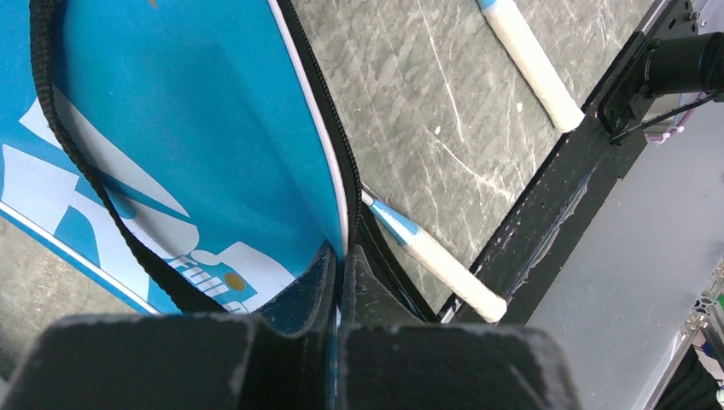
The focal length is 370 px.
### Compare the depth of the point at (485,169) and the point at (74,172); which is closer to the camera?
point at (74,172)

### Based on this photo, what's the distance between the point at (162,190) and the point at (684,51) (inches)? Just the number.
21.1

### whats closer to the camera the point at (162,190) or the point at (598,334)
point at (162,190)

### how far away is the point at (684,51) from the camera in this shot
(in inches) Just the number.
16.0

